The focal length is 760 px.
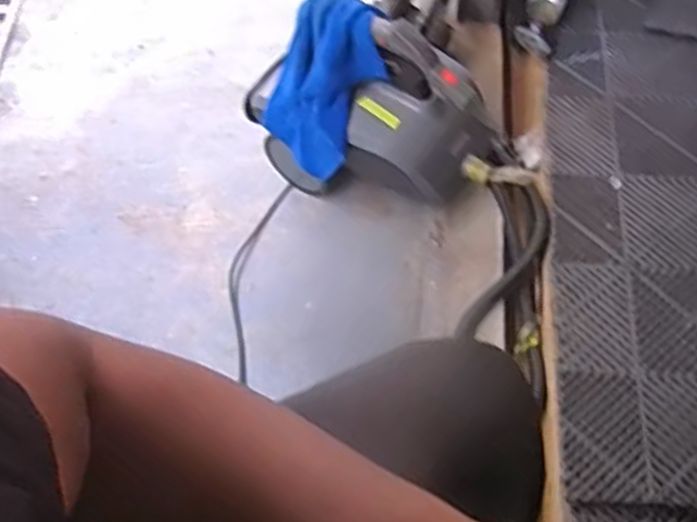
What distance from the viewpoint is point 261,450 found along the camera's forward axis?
38.0cm

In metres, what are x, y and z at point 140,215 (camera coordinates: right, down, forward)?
(-0.396, -0.089, 1.536)

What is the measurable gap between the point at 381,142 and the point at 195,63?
695mm

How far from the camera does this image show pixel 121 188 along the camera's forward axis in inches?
62.20

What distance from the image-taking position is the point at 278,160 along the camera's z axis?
56.68 inches

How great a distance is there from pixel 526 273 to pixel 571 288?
0.259ft

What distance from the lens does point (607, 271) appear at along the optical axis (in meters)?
1.24

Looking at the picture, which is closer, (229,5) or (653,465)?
(653,465)

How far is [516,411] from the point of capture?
560 millimetres

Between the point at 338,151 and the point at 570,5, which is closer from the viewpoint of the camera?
the point at 338,151

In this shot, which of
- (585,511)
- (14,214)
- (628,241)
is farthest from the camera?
(14,214)

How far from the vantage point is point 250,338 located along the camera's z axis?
4.324 ft

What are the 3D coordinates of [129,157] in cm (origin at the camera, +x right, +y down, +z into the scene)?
(-44.2, -21.3, 162.9)

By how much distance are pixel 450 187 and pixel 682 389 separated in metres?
0.51

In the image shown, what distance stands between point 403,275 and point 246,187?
0.38 m

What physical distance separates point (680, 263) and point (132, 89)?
1231mm

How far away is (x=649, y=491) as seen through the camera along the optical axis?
1025 millimetres

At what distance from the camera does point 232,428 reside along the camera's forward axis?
38.0 cm

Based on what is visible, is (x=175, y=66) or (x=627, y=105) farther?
(x=175, y=66)

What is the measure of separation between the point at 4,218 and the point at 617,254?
116.1 centimetres

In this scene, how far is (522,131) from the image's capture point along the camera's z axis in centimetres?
145.3

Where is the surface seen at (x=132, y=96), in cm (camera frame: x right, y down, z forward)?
(-47.1, -36.5, 175.2)

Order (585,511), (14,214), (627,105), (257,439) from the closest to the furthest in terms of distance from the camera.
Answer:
(257,439)
(585,511)
(627,105)
(14,214)
